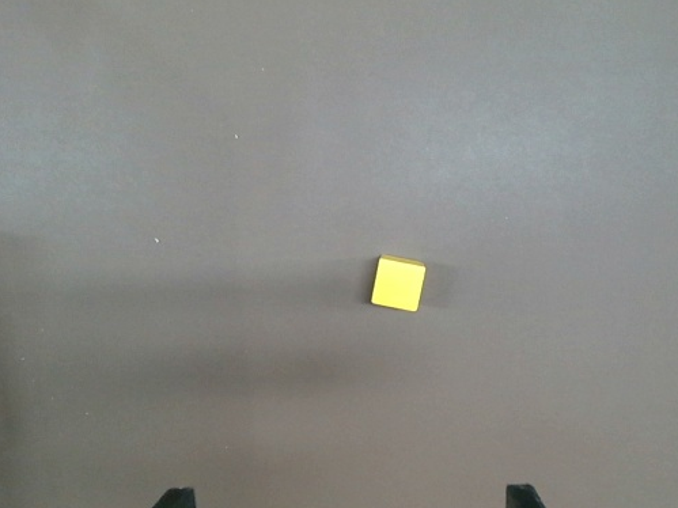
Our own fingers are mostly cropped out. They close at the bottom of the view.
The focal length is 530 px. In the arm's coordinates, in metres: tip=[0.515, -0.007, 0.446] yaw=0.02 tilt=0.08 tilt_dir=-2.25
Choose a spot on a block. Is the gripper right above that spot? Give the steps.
Block: at (400, 277)
Where the gripper would land: (390, 293)
Error right in the image ~ 0.010 m
Error up in the image ~ 0.017 m
Image right, in the arm's axes = (cos(yaw), sin(yaw)) = (cos(0.02), sin(0.02)) = (1.000, 0.020)
Image up, in the arm's axes = (-sin(yaw), cos(yaw)) = (-0.020, 1.000)
Move = error right * image right + error up * image up = 0.010 * (1.000, 0.020) + 0.017 * (-0.020, 1.000) = (0.010, 0.017) m
Goal = tip + move = (0.515, -0.007) + (0.010, 0.017) = (0.525, 0.010) m
Length of the move = sqrt(0.010**2 + 0.017**2) = 0.01972 m
Lined up (within 0.02 m)? 0.01972 < 0.02, so yes
